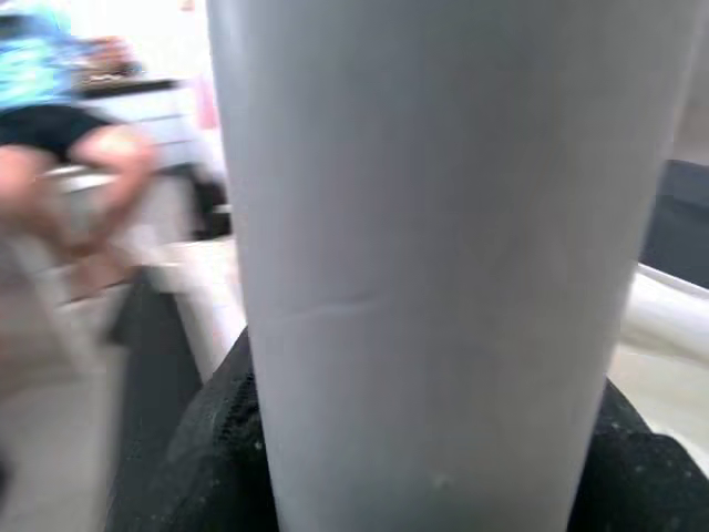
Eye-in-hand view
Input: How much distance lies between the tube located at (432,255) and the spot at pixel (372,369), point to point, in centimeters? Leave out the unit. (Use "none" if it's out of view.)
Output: 1.6
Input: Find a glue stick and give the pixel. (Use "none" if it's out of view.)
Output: none
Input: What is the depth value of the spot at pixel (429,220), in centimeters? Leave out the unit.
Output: 4.8
